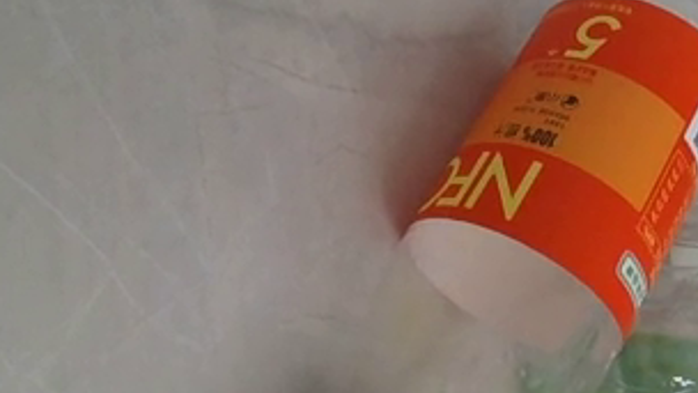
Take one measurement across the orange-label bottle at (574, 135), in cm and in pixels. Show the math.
Actual size ≈ 5.3 cm
Opposite edges: (495, 95), (691, 194)
Size in pixels = √((691 − 495)² + (194 − 95)²) = 220 px
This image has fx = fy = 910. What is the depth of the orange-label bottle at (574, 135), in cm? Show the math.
Depth = focal length × actual size ÷ size in pixels = 910 × 5.3 ÷ 220 = 21.9 cm
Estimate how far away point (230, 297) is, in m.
0.20
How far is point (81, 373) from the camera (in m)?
0.18
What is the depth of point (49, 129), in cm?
17.2
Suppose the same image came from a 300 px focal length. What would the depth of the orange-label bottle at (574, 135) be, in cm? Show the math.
Depth = focal length × actual size ÷ size in pixels = 300 × 5.3 ÷ 220 = 7.2 cm
